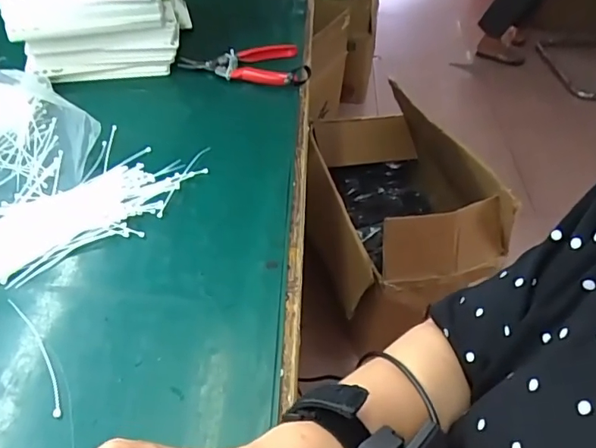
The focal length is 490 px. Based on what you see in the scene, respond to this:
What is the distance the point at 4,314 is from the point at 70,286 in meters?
0.053

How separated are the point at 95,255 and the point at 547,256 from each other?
0.367 metres

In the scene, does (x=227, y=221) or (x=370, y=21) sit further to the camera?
(x=370, y=21)

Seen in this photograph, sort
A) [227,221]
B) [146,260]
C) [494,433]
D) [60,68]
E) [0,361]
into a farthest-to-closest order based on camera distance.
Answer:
[60,68]
[227,221]
[146,260]
[0,361]
[494,433]

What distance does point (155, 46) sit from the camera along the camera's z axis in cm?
62.7

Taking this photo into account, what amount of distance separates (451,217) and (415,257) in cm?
10.8

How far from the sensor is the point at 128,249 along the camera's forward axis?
1.491 feet

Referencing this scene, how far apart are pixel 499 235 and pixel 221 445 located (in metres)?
0.909

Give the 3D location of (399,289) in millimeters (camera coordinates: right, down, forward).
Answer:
(216, 139, 1045)

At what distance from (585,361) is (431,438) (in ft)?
0.281

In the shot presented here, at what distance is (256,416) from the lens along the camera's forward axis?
13.94 inches

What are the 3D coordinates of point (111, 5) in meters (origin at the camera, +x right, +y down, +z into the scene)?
(-0.221, -0.259, 0.586)

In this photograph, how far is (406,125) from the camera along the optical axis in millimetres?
1521

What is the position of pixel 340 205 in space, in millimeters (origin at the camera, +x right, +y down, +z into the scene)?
(110, -48, 1286)

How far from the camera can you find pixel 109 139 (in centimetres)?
55.8

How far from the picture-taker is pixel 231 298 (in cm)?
42.1

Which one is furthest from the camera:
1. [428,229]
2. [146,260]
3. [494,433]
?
[428,229]

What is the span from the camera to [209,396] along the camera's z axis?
36.3 cm

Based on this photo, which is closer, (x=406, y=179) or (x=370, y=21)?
(x=406, y=179)

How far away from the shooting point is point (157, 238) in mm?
466

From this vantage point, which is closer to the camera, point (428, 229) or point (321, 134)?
point (428, 229)

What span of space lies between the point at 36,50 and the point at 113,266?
33.3cm

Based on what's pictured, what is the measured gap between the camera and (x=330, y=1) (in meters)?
1.688
